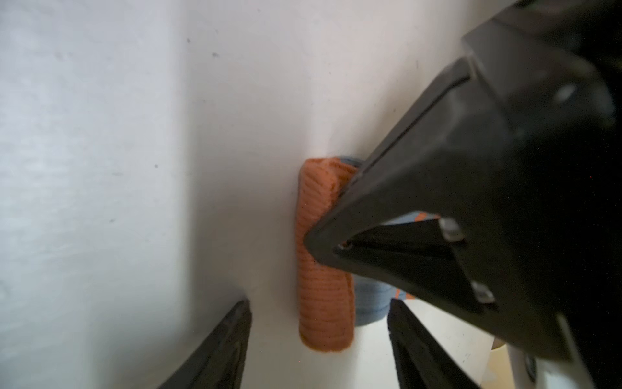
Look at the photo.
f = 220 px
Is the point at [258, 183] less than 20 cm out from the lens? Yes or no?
Yes
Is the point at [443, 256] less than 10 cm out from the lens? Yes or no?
Yes
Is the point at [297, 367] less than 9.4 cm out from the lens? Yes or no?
No
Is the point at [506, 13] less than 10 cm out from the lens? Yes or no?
Yes
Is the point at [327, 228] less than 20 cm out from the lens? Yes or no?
Yes
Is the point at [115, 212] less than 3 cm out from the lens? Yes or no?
No
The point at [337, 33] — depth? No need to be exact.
9 cm
